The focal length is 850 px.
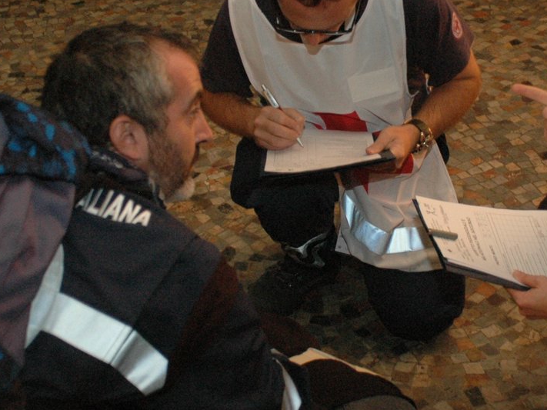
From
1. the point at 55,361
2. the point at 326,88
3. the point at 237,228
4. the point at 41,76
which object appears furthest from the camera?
the point at 41,76

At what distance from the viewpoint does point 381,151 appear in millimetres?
2107

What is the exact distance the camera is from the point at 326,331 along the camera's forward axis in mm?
2433

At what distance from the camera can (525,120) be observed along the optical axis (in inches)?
127

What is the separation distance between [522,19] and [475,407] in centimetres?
243

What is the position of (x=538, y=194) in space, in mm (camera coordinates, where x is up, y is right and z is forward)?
(36, 890, 2819)

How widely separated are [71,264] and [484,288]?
5.09ft

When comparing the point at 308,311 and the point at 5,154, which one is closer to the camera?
the point at 5,154

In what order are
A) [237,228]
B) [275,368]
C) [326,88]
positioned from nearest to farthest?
[275,368] < [326,88] < [237,228]

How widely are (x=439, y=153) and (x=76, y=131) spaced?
4.25 ft

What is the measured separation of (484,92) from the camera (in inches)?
136

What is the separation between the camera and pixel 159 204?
1.53m

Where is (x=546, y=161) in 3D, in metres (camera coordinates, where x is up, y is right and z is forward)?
(0.16, 0.97, 2.98)

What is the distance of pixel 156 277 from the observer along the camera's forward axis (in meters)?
1.31

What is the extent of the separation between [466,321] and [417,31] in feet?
2.71

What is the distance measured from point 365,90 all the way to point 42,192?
129cm

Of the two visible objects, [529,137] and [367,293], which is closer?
[367,293]

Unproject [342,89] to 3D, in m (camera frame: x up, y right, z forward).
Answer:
(0.32, 0.20, 2.39)

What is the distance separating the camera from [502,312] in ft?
7.94

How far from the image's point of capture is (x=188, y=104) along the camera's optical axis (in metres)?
1.63

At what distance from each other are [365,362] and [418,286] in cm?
25

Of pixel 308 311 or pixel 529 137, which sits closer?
pixel 308 311

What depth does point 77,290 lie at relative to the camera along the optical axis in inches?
50.5
